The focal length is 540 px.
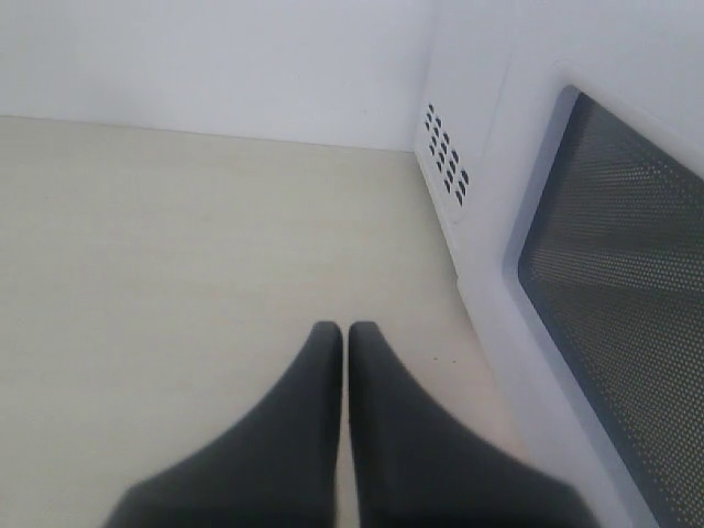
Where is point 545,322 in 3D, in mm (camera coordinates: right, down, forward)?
(105, 45, 293)

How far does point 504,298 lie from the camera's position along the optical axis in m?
0.332

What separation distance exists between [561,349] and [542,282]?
40 mm

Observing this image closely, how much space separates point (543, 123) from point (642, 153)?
0.080 m

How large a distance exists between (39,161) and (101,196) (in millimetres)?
98

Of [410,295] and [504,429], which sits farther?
[410,295]

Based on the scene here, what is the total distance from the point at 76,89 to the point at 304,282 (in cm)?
36.1

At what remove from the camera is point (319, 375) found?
0.089m

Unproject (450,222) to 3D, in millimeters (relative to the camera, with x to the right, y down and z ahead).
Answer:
(85, -14, 456)

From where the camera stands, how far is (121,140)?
0.583 metres

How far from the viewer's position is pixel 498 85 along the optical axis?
14.30 inches

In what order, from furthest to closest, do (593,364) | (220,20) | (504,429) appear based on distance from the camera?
(220,20), (504,429), (593,364)

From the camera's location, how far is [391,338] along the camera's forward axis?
14.41 inches

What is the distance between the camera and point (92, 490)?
25.9 centimetres

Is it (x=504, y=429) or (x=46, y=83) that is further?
(x=46, y=83)

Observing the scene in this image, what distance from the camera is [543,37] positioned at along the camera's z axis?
30.2cm

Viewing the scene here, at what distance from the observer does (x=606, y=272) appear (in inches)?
9.60

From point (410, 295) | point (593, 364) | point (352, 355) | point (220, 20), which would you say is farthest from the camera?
point (220, 20)

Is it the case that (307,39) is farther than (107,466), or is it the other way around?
(307,39)

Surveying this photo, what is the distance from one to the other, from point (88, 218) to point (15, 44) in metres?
0.236

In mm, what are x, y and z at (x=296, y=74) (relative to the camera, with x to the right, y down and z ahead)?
(-56, -173, 569)

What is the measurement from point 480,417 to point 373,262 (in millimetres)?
159

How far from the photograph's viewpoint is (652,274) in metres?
0.214
